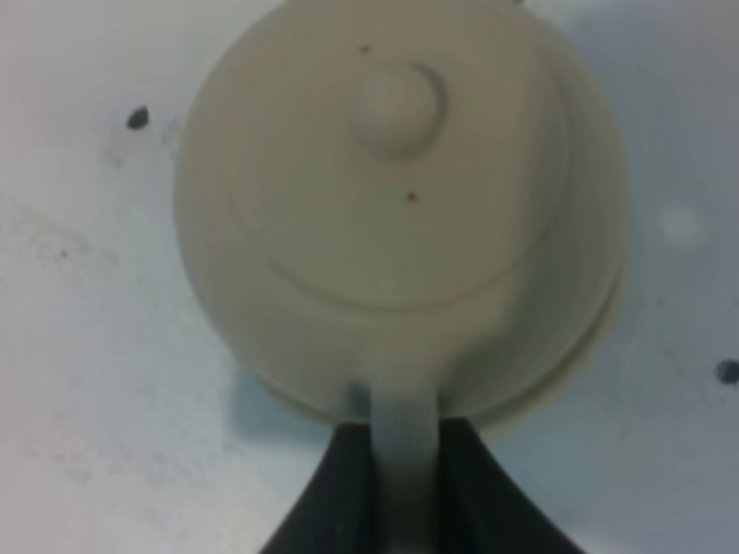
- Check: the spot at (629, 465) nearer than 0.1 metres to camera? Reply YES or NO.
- NO
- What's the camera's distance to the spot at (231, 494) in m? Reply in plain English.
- That's 0.192 metres.
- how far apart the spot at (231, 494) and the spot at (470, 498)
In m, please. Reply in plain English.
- The distance is about 0.118 metres.
